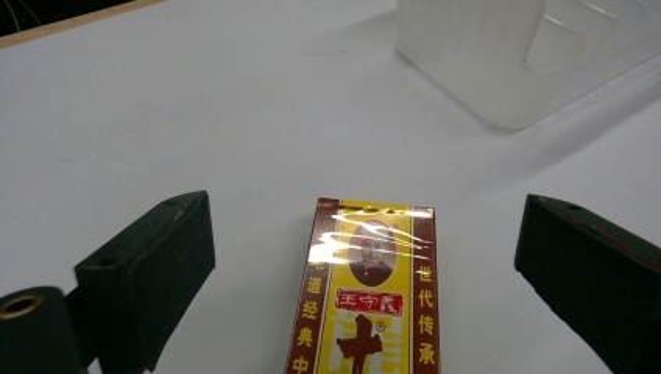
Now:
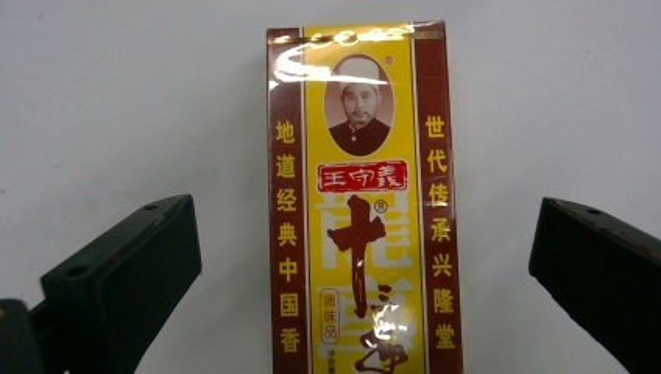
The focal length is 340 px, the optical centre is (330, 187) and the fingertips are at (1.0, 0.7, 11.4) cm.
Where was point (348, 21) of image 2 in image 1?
[372, 200]
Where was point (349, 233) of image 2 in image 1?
[353, 344]
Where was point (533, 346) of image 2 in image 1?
out of view
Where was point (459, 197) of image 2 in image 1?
[442, 333]
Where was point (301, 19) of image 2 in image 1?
[342, 196]
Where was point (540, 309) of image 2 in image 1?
out of view
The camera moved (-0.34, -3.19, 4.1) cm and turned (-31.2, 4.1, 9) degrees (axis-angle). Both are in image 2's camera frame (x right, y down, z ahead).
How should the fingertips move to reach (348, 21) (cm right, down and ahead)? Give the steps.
Same point in image 1: (372, 200)
Lens distortion: small, but there's too little parallax to triangulate reliably
Depth ≈ 13.6 cm
Right of the camera = (x - centre x) × depth / focal length = (348 - 330) × 13.6 / 340 = 0.7 cm
Down from the camera = (y - centre y) × depth / focal length = (21 - 187) × 13.6 / 340 = -6.6 cm
From the fingertips = (right, down, depth) - fingertips = (0.7, -6.6, 13.6) - (1.0, 0.7, 11.4) = (-0.3, -7.3, 2.2) cm
Between the fingers? no
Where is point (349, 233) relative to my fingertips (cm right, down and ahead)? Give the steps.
Same point in image 1: (353, 344)
Lens distortion: small
With the camera's turn undone = (353, 344) rotated by (31.2, -4.1, -9) degrees = (335, 146)
Shift in y = 146 - 233 = -87 px
Pixels from centre = 146 - 187 = -41 px
Depth = (focal length × move down - pixels from centre × move ahead) / shift = (340 × (-3.19) - (-41) × 4.1) / (-87) = (-1084.6 - (-168.1)) / (-87) = -916.5 / (-87) = 10.5 cm
Right of the camera = (x - centre x) × depth / focal length = (349 - 330) × 10.5 / 340 = 0.6 cm
Down from the camera = (y - centre y) × depth / focal length = (233 - 187) × 10.5 / 340 = 1.4 cm
From the fingertips = (right, down, depth) - fingertips = (0.6, 1.4, 10.5) - (1.0, 0.7, 11.4) = (-0.4, 0.7, -0.9) cm
Between the fingers? yes
